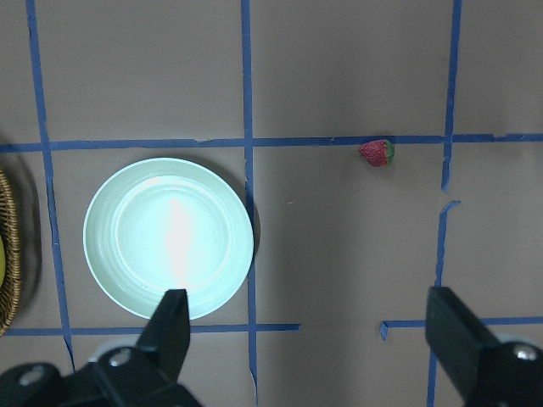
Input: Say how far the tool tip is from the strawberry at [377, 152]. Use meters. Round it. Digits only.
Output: 0.31
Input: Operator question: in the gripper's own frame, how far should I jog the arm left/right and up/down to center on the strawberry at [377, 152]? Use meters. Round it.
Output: 0.09 to the right, 0.03 up
